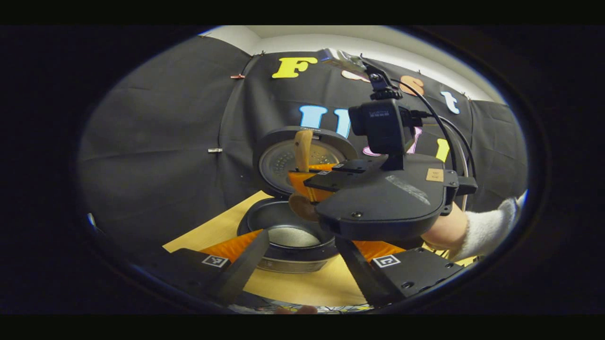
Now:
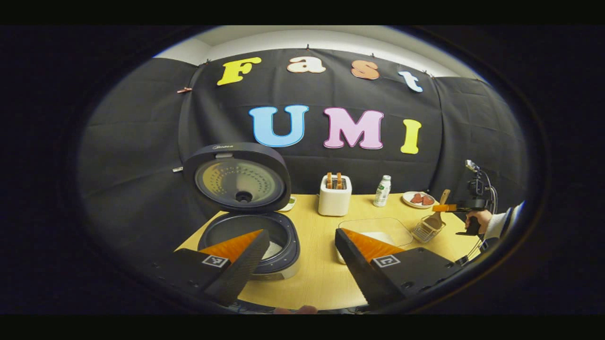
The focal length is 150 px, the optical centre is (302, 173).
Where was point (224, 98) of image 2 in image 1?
[276, 91]
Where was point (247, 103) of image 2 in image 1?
[298, 100]
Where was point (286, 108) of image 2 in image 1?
[336, 111]
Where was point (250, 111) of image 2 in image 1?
[301, 108]
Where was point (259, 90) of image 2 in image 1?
[312, 89]
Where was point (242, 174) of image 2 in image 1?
[313, 159]
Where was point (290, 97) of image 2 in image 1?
[341, 100]
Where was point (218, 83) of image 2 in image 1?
[273, 76]
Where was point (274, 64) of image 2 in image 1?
[329, 67]
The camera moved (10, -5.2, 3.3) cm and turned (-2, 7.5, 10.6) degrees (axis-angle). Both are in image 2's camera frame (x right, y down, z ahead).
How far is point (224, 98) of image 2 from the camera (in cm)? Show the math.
In image 1: (276, 91)
Lens distortion: too large to triangulate
Estimated depth ≈ 72.8 cm
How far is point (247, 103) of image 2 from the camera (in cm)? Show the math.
In image 1: (298, 100)
Lens distortion: too large to triangulate
Estimated depth ≈ 74.7 cm
